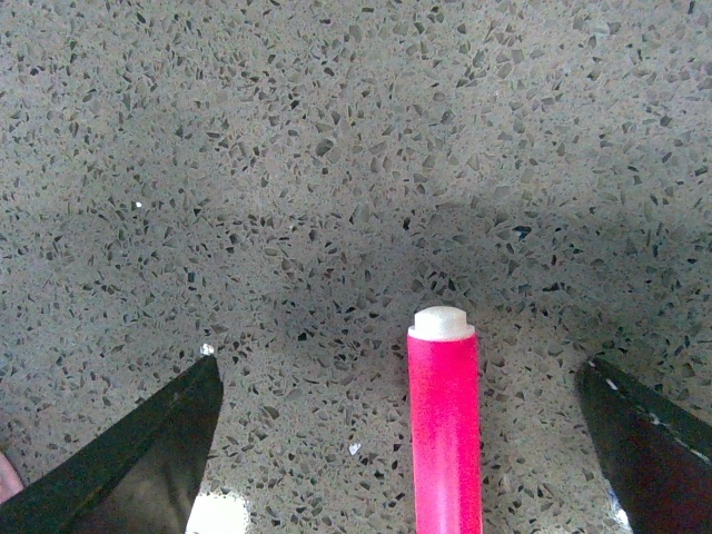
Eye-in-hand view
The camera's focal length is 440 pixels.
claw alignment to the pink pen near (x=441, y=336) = right by 1.1 centimeters and up by 0.9 centimeters
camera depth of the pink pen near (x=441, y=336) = 9.7 centimeters
